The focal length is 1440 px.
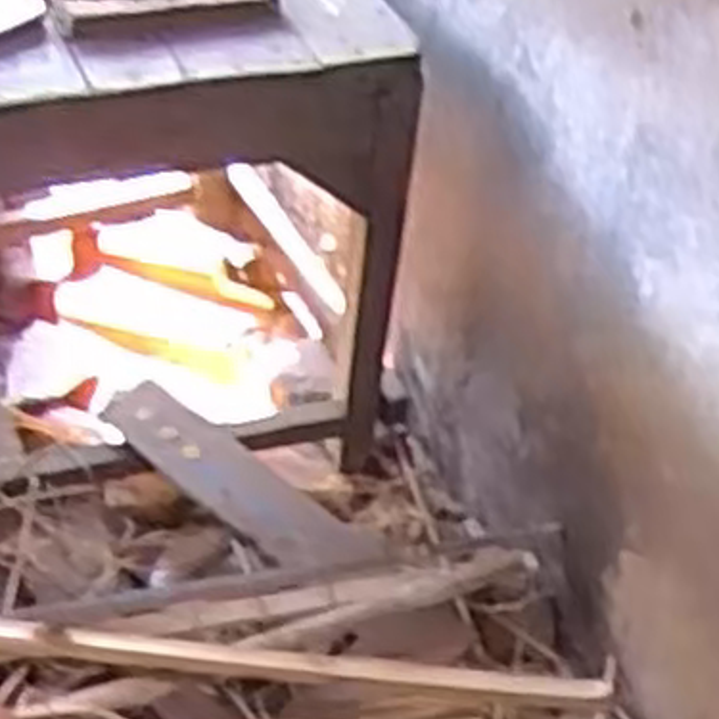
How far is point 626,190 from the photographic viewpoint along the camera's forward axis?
971 millimetres

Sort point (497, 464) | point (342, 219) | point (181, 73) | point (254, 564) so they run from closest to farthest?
point (181, 73) < point (254, 564) < point (497, 464) < point (342, 219)

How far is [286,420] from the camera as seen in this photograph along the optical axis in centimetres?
129.1

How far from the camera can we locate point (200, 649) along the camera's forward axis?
1.061m

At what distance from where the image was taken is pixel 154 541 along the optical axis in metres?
1.277

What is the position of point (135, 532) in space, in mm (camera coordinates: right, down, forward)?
(-199, 153, 1284)

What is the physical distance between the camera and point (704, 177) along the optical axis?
887mm

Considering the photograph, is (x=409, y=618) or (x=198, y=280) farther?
(x=198, y=280)

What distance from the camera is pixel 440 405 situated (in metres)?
1.326

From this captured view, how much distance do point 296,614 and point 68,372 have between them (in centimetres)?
47.2

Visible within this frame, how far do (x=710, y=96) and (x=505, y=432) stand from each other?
455mm

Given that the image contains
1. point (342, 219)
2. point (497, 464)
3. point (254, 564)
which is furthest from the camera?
point (342, 219)

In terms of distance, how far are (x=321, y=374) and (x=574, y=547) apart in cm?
36.4

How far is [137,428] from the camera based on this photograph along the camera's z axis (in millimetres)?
1248

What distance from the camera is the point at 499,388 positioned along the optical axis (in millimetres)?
1233

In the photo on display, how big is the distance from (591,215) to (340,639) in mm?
372

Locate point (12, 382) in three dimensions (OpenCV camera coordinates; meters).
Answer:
(-0.350, 0.023, 1.459)

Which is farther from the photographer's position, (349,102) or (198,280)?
(198,280)

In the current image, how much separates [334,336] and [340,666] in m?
0.438

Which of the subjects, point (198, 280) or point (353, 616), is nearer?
point (353, 616)

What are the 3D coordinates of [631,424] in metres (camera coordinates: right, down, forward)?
(0.197, 0.047, 1.039)

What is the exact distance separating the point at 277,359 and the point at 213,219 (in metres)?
0.218

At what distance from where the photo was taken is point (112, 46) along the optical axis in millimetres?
1037
